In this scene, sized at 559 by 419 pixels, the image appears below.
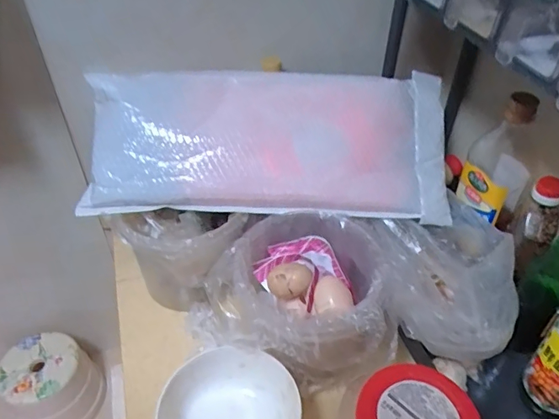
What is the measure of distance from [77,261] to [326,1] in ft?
2.787

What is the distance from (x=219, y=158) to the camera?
57.1 centimetres

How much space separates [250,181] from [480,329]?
0.970ft

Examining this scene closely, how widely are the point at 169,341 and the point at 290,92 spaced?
0.369m

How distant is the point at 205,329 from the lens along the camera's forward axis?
2.036 ft

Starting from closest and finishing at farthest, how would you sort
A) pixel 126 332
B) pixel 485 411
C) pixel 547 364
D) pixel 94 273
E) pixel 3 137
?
pixel 547 364
pixel 485 411
pixel 126 332
pixel 3 137
pixel 94 273

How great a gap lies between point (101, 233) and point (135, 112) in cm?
61.6

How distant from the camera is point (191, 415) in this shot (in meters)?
0.541

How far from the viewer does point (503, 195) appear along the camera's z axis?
0.608 metres

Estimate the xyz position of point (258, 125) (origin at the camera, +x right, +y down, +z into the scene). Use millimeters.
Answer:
(-26, -106, 602)

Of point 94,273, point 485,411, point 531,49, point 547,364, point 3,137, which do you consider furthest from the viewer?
point 94,273

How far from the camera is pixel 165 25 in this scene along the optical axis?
1.971 feet

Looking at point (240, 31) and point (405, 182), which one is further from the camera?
point (240, 31)

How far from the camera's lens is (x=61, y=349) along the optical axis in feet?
4.240

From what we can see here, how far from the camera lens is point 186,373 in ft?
1.748

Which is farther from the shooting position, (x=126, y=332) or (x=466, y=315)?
(x=126, y=332)

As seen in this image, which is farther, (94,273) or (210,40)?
(94,273)

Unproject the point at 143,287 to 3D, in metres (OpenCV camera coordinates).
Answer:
(-0.198, 0.113, 0.691)

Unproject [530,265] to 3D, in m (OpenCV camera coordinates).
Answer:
(0.281, 0.063, 0.531)

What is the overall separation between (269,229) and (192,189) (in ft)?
0.356

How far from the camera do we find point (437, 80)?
654 mm

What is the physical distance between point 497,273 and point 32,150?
0.842 metres

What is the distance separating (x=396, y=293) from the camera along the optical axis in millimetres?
530
